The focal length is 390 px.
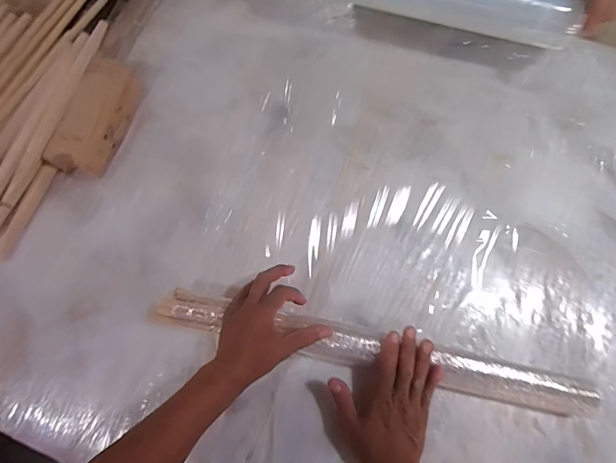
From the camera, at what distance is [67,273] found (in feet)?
2.063

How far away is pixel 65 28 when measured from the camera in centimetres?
71.9

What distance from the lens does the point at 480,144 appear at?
0.667 metres

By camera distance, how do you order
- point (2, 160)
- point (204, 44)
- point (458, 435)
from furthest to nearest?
point (204, 44), point (2, 160), point (458, 435)

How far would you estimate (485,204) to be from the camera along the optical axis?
2.102ft

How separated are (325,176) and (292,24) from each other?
1.154 ft

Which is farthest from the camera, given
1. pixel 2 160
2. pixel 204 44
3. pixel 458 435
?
pixel 204 44

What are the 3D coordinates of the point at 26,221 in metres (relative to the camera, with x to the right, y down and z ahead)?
(-0.473, -0.019, 0.663)

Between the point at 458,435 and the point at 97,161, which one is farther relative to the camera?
the point at 97,161

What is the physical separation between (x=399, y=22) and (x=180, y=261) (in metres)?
0.626

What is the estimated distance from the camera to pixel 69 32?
72.0cm

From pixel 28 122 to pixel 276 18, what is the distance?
0.496 m

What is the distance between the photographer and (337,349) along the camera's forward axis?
55.2 centimetres

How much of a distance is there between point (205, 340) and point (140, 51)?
575mm

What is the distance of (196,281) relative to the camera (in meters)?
0.618

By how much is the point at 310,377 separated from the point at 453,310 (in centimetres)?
23.8

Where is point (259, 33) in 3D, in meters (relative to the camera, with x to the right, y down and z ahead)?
(-0.097, -0.402, 0.753)

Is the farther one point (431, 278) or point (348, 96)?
point (348, 96)

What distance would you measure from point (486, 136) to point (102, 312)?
27.70 inches

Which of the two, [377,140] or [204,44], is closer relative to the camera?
[377,140]

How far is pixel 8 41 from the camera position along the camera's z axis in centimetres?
67.9

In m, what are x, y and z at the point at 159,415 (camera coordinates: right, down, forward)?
(-0.172, 0.212, 0.474)

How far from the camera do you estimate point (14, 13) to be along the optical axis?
2.252 feet
